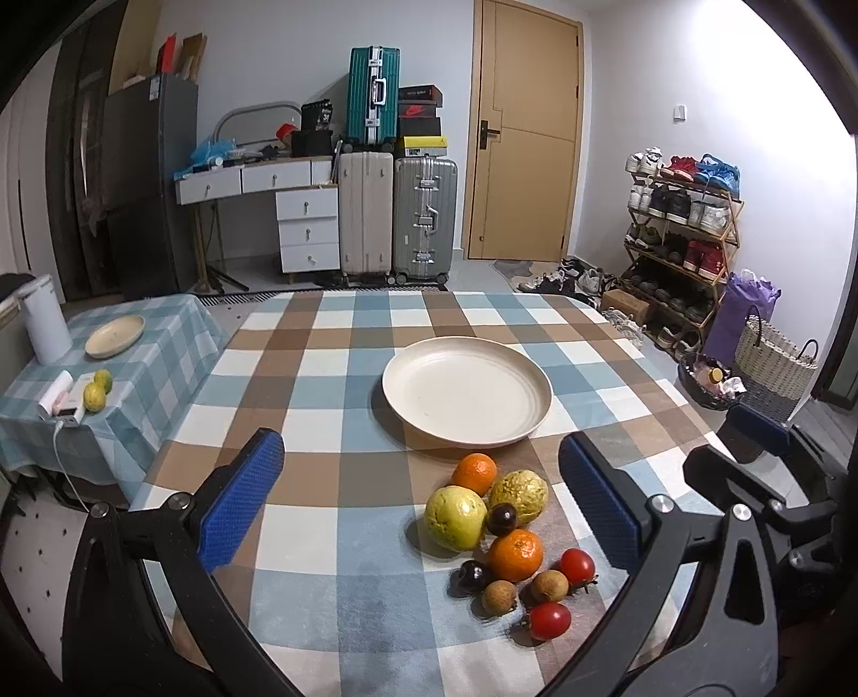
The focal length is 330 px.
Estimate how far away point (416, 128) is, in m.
1.64
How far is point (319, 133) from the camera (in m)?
1.49
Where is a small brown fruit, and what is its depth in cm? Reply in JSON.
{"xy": [498, 599], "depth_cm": 16.5}
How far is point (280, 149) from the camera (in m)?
1.67
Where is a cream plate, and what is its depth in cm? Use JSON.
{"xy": [472, 393], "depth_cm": 39.4}
